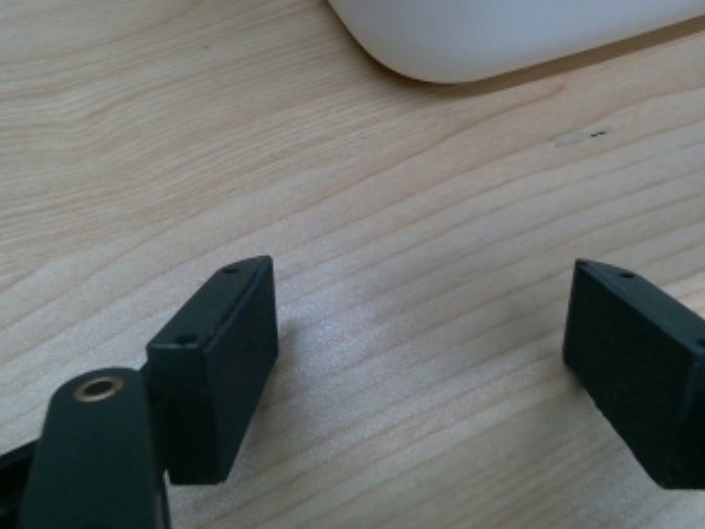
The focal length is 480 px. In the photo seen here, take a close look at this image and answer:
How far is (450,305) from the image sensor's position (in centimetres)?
11.2

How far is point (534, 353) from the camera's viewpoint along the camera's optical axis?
10.6 centimetres

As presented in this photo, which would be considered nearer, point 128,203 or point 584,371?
point 584,371

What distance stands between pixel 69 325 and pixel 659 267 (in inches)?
5.58

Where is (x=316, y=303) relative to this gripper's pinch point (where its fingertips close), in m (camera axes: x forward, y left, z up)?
(0.001, 0.024, -0.002)

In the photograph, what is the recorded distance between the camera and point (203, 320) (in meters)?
0.07

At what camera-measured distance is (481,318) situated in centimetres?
11.0

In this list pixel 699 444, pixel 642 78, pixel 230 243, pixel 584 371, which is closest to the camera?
pixel 699 444

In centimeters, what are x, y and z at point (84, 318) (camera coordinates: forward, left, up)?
(11.3, 6.1, -1.2)

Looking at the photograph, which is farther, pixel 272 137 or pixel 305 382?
pixel 272 137

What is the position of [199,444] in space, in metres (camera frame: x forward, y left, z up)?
(0.069, 0.022, -0.026)

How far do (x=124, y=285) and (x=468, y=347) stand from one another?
0.08m

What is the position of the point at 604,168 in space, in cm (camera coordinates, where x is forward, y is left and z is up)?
(13.1, -7.1, 2.7)

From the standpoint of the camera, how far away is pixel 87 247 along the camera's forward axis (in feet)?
0.40

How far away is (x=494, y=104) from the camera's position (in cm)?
14.4

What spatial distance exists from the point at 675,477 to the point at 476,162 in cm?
9.2

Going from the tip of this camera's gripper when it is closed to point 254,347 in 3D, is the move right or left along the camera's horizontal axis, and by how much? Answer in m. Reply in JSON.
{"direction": "left", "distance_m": 0.032}

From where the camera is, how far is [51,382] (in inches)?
4.17

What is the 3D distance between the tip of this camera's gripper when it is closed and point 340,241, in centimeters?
2.4

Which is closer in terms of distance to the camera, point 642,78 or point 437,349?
point 437,349

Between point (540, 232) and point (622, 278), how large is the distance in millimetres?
45

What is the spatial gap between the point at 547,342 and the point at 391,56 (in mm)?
89

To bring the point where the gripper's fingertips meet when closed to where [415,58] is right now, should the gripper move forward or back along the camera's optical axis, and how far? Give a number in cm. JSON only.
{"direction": "forward", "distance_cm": 2.0}

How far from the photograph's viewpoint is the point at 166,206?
128 millimetres

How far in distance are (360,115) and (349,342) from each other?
0.233ft

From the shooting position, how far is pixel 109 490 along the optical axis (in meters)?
0.05

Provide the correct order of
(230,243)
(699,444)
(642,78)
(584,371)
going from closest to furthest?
1. (699,444)
2. (584,371)
3. (230,243)
4. (642,78)
